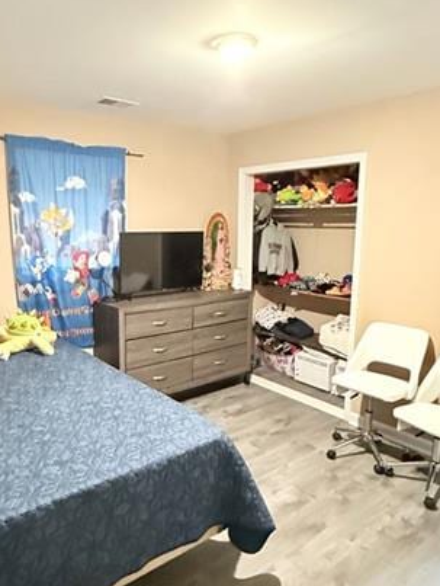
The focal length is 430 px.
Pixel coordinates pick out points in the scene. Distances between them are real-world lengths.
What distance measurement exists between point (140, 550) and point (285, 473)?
137cm

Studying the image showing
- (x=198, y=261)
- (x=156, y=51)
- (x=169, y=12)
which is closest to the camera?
(x=169, y=12)

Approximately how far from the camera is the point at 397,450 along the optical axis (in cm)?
309

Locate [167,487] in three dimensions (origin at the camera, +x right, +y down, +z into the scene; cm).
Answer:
(-21, 73, 159)

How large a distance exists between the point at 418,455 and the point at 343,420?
59 cm

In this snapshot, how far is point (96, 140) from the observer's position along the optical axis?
3363 millimetres

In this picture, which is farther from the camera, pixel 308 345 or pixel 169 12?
pixel 308 345

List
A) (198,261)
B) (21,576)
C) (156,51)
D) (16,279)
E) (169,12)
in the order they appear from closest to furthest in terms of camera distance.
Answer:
(21,576), (169,12), (156,51), (16,279), (198,261)

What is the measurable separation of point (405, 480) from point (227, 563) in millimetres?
1322

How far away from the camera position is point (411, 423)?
258cm

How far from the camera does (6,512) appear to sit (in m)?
1.25

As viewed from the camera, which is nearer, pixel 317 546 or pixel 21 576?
pixel 21 576

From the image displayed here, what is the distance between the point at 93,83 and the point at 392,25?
1632 mm

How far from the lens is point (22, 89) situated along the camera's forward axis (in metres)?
2.63

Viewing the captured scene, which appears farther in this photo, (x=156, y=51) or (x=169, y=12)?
(x=156, y=51)

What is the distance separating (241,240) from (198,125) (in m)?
1.15

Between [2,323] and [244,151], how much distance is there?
8.75 feet

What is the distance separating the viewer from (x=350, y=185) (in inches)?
149

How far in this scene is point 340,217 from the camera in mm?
4158

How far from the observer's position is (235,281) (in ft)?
14.1

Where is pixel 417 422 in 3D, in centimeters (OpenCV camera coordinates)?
(110, 74, 258)

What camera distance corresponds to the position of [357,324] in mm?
3416

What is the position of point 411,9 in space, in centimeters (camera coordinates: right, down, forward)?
(72, -109, 175)
